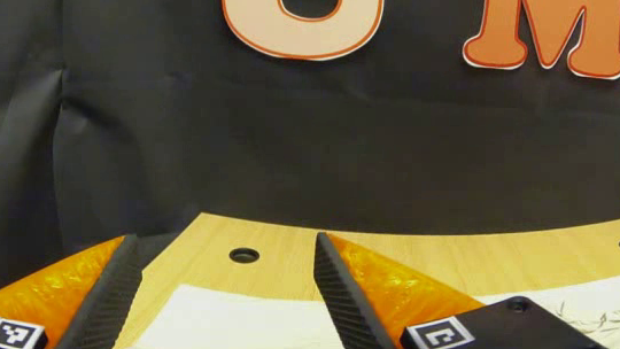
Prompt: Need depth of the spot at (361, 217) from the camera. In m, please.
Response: Around 0.782 m

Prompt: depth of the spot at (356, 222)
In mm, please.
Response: Around 789 mm

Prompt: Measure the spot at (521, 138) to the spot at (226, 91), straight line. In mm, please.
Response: Around 602 mm

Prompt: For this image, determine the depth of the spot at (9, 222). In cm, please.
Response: Around 58.1 cm

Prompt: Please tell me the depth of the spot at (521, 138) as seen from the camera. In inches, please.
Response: Around 25.4 in

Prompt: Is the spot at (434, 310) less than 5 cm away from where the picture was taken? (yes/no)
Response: No

